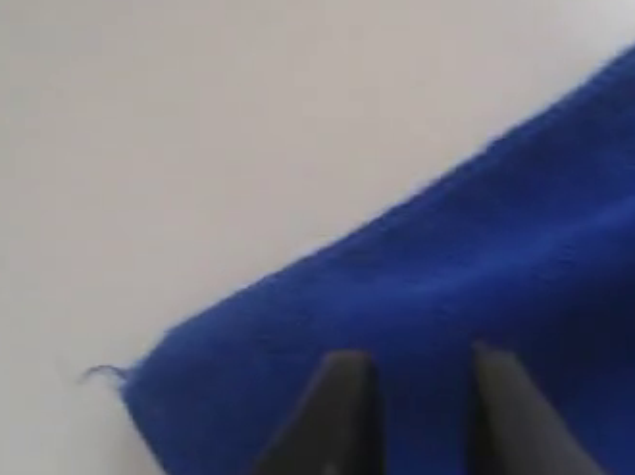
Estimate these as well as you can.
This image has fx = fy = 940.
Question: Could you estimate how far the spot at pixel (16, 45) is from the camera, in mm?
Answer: It's 370mm away.

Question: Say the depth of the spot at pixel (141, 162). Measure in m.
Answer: Depth: 0.327m.

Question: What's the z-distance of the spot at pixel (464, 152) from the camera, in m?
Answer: Looks like 0.294m.

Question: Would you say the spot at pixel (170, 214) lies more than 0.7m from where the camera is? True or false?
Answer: False.

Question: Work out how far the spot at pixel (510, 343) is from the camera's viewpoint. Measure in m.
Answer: That's 0.239m.

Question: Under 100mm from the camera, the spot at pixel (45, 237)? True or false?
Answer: False.

